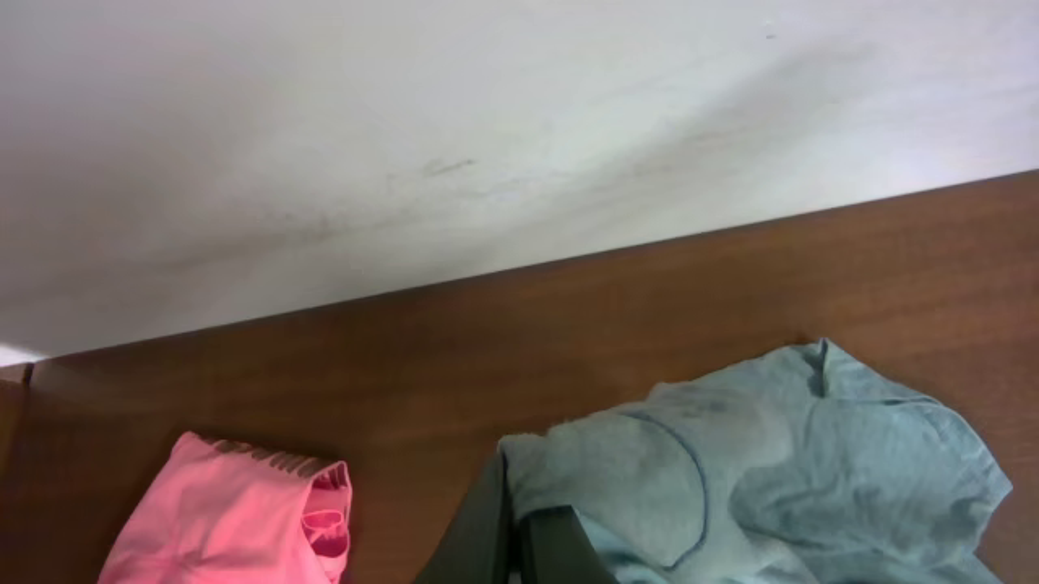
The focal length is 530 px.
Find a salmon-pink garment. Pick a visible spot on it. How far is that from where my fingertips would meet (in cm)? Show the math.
Where the fingertips would meet: at (515, 479), depth ≈ 9.5 cm
Salmon-pink garment: at (239, 518), depth ≈ 41.1 cm
Forward = object depth - fingertip depth = 41.1 - 9.5 = 31.6 cm
Right of the fingertips ≈ -22.0 cm
Down from the fingertips ≈ 14.3 cm
Straight-line distance = √(forward² + right² + down²) = √(31.6² + (-22.0)² + 14.3²) = 41.1 cm
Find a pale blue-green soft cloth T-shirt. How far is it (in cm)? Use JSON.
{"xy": [788, 471], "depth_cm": 41.3}
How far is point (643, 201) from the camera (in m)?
0.450
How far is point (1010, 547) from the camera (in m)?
0.374
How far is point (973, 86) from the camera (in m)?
0.371
